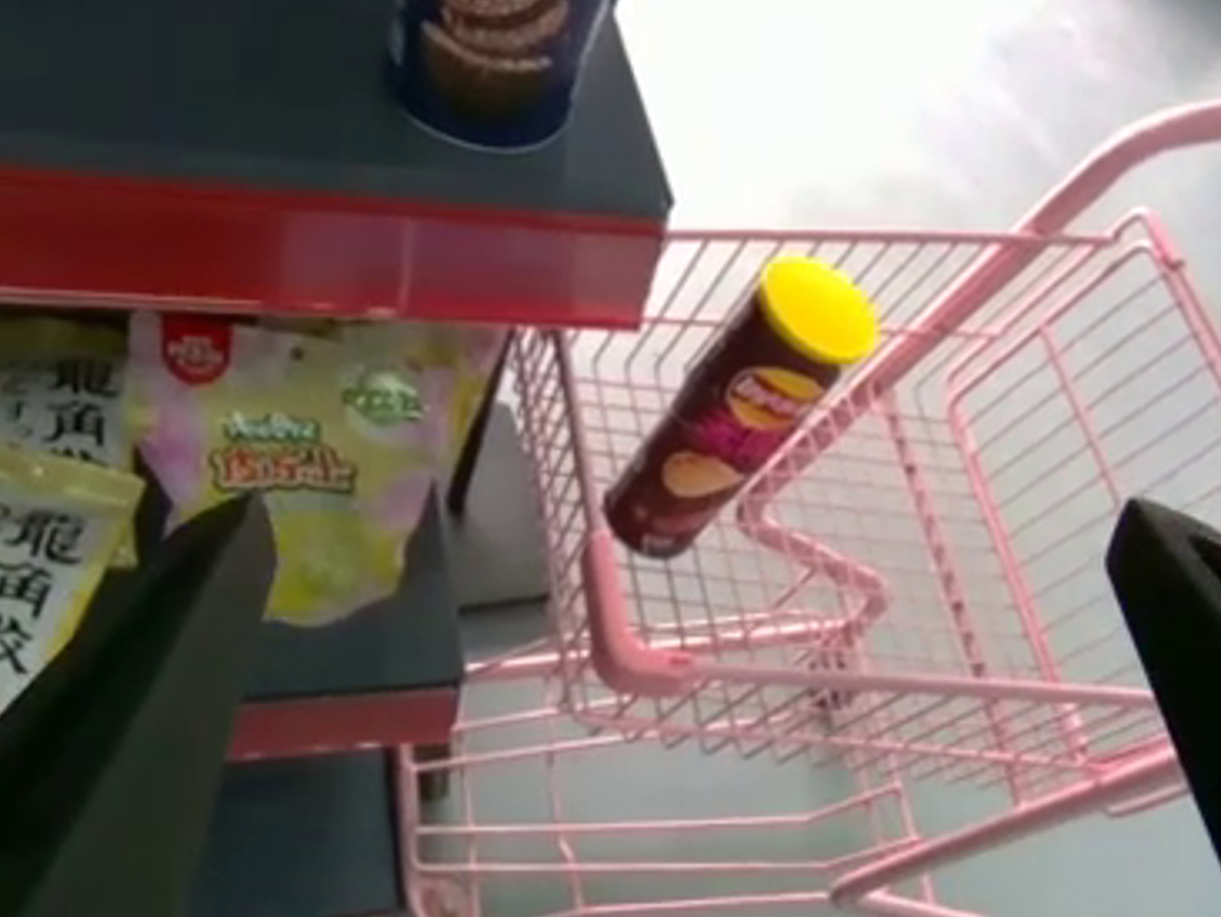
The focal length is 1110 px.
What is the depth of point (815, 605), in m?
1.38
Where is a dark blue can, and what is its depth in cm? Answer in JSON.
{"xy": [492, 25], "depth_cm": 32.5}
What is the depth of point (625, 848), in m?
1.19
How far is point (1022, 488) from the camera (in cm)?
172.0
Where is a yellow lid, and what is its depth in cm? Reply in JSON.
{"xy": [819, 308], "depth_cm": 55.8}
